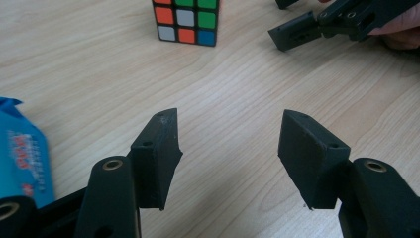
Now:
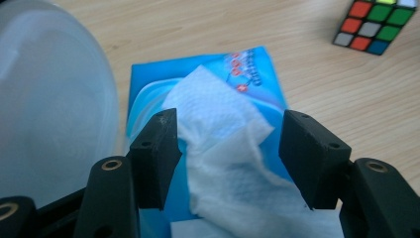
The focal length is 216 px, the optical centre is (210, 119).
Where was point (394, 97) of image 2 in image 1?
[227, 98]
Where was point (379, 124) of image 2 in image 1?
[209, 140]
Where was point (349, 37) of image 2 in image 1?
[171, 29]
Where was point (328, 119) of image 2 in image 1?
hidden
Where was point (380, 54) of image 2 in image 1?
[213, 44]
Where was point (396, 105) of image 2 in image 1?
[229, 109]
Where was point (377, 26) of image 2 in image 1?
[191, 12]
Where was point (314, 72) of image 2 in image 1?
[133, 84]
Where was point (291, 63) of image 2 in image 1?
[104, 77]
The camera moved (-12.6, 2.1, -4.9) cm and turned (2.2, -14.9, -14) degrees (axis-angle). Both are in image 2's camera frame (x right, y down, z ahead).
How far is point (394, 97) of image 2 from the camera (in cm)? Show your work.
Match in image 1: (227, 98)
Lens distortion: small
With the camera's turn undone = (227, 98) rotated by (-2.2, 14.9, 14) degrees = (289, 117)
Disparity in x = 289 - 394 = -105 px
Pixels from centre = 289 - 210 = 79 px
Depth = (focal length * move right - pixels from centre * move ahead) / disparity = (216 * (-12.6) - 79 * (-4.9)) / (-105) = (-2721.6 - (-387.1)) / (-105) = -2334.5 / (-105) = 22.2 cm
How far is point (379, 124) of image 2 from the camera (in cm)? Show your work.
Match in image 1: (209, 140)
Lens distortion: small
With the camera's turn undone = (209, 140) rotated by (-2.2, 14.9, 14) degrees = (260, 155)
Disparity in x = 260 - 379 = -119 px
Pixels from centre = 260 - 210 = 50 px
Depth = (focal length * move right - pixels from centre * move ahead) / disparity = (216 * (-12.6) - 50 * (-4.9)) / (-119) = (-2721.6 - (-245)) / (-119) = -2476.6 / (-119) = 20.8 cm
